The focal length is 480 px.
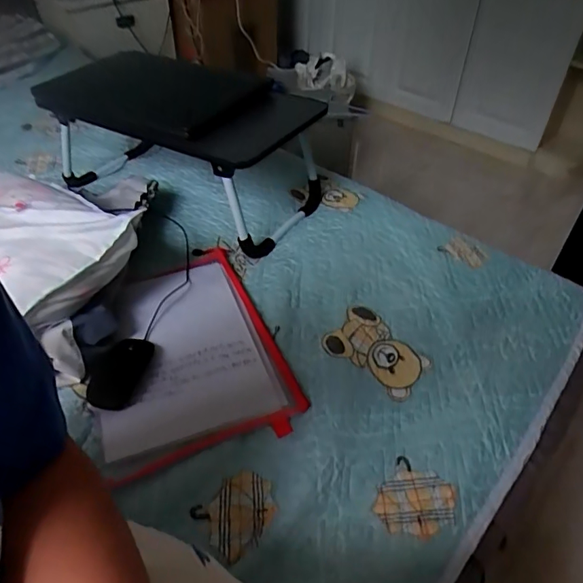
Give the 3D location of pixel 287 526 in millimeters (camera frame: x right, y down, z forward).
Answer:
(-4, 244, 496)

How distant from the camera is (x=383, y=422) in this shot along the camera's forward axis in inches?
23.14

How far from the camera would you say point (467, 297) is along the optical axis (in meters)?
0.744

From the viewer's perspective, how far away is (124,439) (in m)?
0.562

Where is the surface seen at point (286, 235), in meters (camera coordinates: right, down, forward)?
(-0.009, -0.101, 0.863)

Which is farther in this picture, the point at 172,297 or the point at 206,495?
the point at 172,297

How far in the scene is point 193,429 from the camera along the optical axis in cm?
57.7

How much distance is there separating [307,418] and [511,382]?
273 mm

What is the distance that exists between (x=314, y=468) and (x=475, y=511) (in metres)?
0.176

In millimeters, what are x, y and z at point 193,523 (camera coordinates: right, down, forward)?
(-102, 243, 503)

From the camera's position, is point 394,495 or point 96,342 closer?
point 394,495

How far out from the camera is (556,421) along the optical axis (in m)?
0.605

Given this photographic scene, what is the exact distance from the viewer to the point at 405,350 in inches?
26.38

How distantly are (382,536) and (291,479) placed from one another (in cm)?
11.0

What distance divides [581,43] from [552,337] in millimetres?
1494

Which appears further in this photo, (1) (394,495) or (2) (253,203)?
(2) (253,203)

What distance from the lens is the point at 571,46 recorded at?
1678 mm

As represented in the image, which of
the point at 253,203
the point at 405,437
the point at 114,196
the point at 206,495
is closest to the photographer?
the point at 206,495

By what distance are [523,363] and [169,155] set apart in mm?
795

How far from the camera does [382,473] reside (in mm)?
543

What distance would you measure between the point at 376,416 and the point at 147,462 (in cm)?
27.5

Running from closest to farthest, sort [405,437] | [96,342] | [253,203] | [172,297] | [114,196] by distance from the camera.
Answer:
1. [405,437]
2. [96,342]
3. [172,297]
4. [114,196]
5. [253,203]

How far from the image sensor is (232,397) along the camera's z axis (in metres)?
0.608
